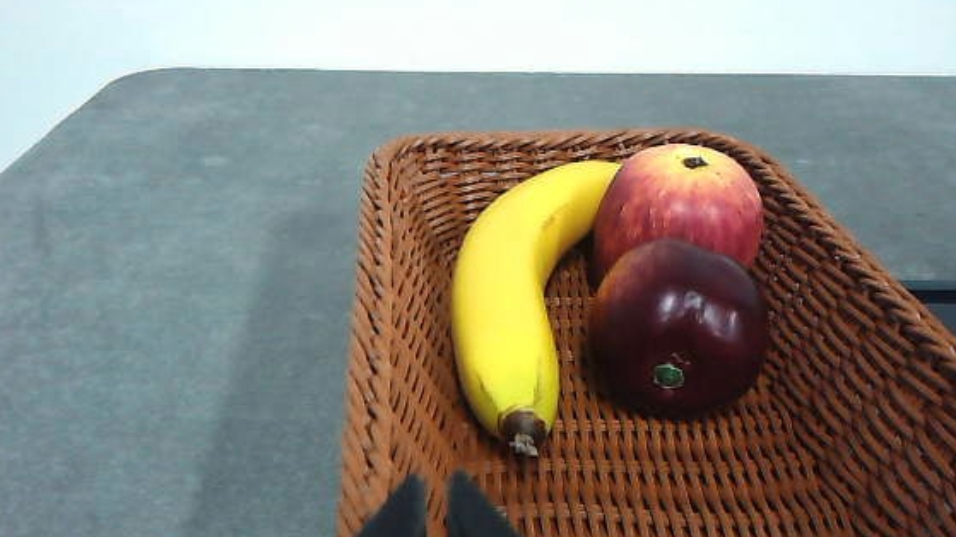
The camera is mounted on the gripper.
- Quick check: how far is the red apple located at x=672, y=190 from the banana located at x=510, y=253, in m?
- That's roughly 0.071 meters.
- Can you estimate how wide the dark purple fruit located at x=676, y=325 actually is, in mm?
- I'd put it at 62 millimeters.
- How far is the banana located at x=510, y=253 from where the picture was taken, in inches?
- I'd estimate 12.5 inches.
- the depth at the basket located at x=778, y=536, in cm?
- Its depth is about 24.9 centimeters.
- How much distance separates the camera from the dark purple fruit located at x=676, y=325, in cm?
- It's 26.7 centimeters away.
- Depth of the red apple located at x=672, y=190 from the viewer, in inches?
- Maybe 12.5 inches.
